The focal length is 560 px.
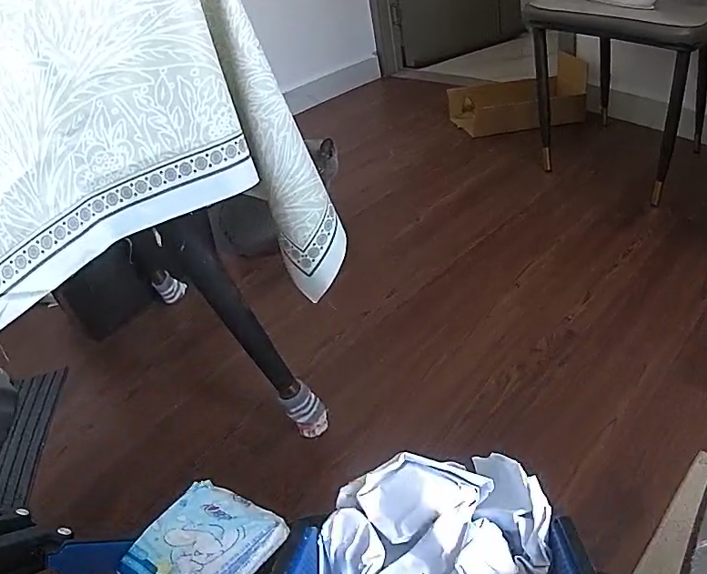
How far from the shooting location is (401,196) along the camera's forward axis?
4.471 ft

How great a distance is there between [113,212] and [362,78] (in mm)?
1937

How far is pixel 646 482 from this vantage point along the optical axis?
637 mm

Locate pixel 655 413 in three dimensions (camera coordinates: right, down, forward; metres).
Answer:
(0.443, 0.176, 0.721)

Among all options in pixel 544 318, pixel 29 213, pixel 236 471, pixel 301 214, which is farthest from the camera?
pixel 544 318

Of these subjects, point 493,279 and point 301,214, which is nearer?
point 301,214

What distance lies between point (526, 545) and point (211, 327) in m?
1.042

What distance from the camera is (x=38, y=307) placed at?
1.352 meters

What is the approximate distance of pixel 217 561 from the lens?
0.726 feet

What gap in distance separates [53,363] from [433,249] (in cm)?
87.4

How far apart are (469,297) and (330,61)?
4.780 feet

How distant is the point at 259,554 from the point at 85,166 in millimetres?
352

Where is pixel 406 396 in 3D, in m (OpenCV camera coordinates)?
(0.081, 0.168, 0.849)

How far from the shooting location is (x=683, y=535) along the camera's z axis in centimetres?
55.9

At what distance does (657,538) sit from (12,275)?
0.755 m

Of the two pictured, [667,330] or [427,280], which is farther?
[427,280]

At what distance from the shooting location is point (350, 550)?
4.09 inches

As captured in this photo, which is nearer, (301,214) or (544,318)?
(301,214)

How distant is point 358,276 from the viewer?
1125 millimetres

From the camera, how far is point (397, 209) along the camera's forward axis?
1315 mm

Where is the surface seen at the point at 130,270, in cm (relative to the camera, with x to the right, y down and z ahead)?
(-47.7, -4.9, 113.2)

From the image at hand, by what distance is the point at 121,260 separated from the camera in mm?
1108

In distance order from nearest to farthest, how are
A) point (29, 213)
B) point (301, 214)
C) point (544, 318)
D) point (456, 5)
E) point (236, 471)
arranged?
point (29, 213) → point (301, 214) → point (236, 471) → point (544, 318) → point (456, 5)
